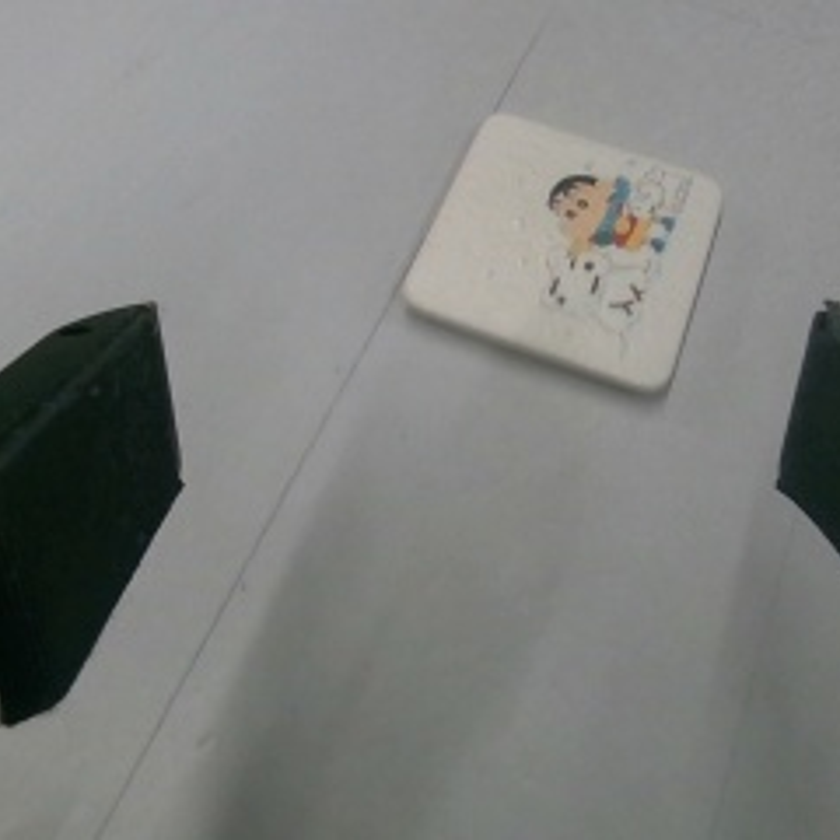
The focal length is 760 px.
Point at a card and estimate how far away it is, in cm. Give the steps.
Location: (561, 260)
Opposite edges: (442, 207), (694, 291)
Size in the image = √((694 − 442)² + (291 − 207)²) = 266 px
Actual size ≈ 5.8 cm
Depth = focal length × actual size / size in the image = 760 × 5.8 / 266 = 16.6 cm
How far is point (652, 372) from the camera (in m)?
0.156
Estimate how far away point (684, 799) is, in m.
0.127
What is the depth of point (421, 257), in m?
0.166
